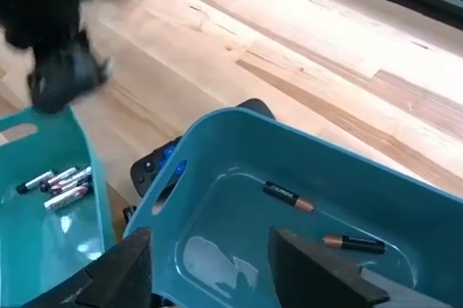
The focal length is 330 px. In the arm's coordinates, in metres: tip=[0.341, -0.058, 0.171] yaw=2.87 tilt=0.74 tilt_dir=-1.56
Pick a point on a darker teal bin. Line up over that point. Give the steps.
Darker teal bin: pixel (240, 150)
Going straight down, the gripper lands at: (250, 278)
Offset right in the picture: about 0.000 m
Offset up in the picture: about 0.101 m
Picture right, in the arm's axes = (cos(yaw), sin(yaw)) = (cos(2.87), sin(2.87)) = (-0.963, 0.268)
Picture up, in the arm's axes = (-sin(yaw), cos(yaw)) = (-0.268, -0.963)
Move = offset right * picture right + offset up * picture up = 0.000 * (-0.963, 0.268) + 0.101 * (-0.268, -0.963) = (-0.027, -0.097) m
Target = tip + move = (0.341, -0.058) + (-0.027, -0.097) = (0.314, -0.155) m
Distance to move = sqrt((-0.027)^2 + (-0.097)^2) = 0.101 m
Lined up before the move (within 0.02 m)? 0.101 >= 0.02, so no
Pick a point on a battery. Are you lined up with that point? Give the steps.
Battery: pixel (353, 243)
Going straight down, the gripper lands at: (250, 278)
Offset right in the picture: about 0.080 m
Offset up in the picture: about 0.024 m
Picture right, in the arm's axes = (cos(yaw), sin(yaw)) = (cos(2.87), sin(2.87)) = (-0.963, 0.268)
Picture up, in the arm's axes = (-sin(yaw), cos(yaw)) = (-0.268, -0.963)
Move = offset right * picture right + offset up * picture up = 0.080 * (-0.963, 0.268) + 0.024 * (-0.268, -0.963) = (-0.083, -0.002) m
Target = tip + move = (0.341, -0.058) + (-0.083, -0.002) = (0.258, -0.060) m
Distance to move = sqrt((-0.083)^2 + (-0.002)^2) = 0.083 m
Lined up (within 0.02 m)? 0.083 >= 0.02, so no
